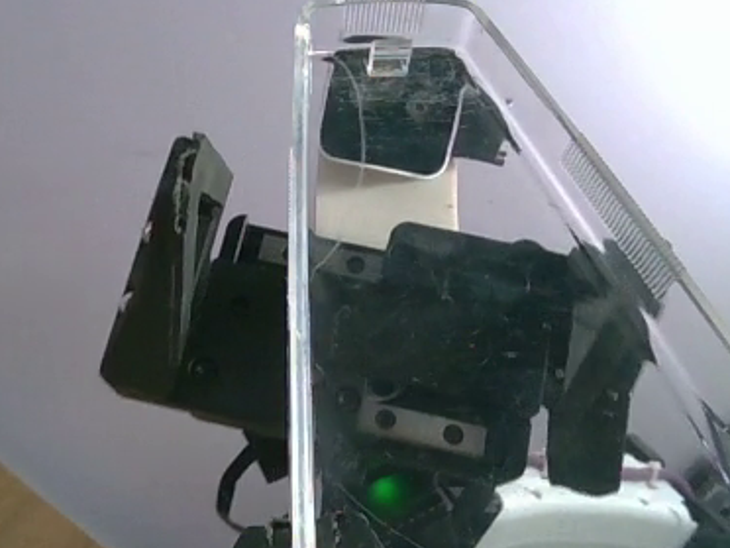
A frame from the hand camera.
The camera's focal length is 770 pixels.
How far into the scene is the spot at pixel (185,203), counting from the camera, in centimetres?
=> 15.4 cm
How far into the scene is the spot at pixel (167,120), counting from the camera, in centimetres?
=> 69.5 cm
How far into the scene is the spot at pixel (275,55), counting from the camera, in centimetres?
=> 69.0 cm
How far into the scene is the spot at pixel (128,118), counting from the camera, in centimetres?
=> 69.4 cm
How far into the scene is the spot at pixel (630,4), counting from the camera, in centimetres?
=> 69.7 cm
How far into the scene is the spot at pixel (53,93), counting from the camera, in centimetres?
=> 69.1 cm
